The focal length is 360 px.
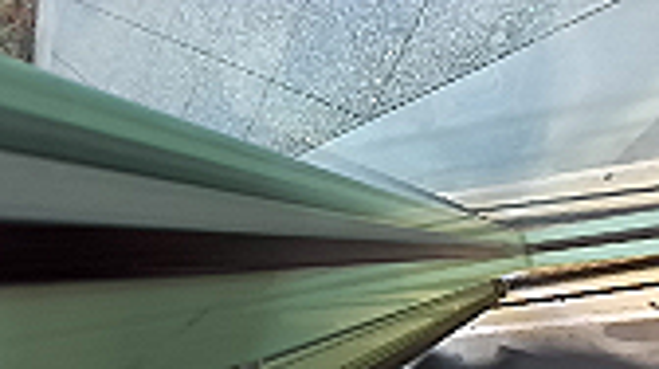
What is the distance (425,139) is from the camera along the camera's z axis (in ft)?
3.256

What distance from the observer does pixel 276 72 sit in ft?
4.142

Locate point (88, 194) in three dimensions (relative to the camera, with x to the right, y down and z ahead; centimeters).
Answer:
(-9.5, 0.4, 14.1)

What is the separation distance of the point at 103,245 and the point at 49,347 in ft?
0.127

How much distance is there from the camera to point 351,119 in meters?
1.143

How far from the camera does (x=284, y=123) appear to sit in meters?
1.249

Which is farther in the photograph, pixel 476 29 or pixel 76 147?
pixel 476 29

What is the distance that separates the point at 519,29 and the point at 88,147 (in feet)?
3.347

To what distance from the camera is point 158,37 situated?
1.594m

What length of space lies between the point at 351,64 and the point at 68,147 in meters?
1.066

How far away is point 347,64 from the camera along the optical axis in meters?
1.135

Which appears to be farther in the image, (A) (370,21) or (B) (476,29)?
(A) (370,21)

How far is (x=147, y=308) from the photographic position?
0.153m

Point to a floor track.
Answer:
(578, 202)

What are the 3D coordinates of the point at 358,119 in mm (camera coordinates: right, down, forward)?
(101, -206, 1131)

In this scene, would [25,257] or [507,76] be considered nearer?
[25,257]

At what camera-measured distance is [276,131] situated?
1.267 meters

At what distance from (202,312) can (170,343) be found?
0.018 metres
